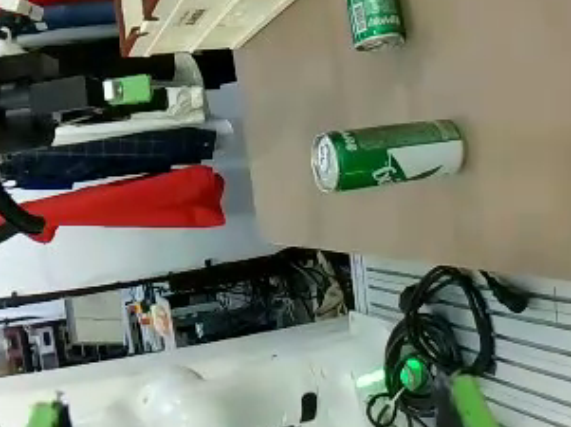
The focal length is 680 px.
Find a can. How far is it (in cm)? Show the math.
Pixel: (399, 152)
Edges: (311, 164), (464, 145)
Span in the image = √((464 - 311)² + (164 - 145)²) = 154 px
Actual span ≈ 14.0 cm
Distance from the camera = focal length · actual span / span in the image = 680 · 14.0 / 154 = 61.8 cm
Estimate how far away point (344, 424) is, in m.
1.020
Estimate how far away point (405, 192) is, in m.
0.717
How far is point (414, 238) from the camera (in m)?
0.707
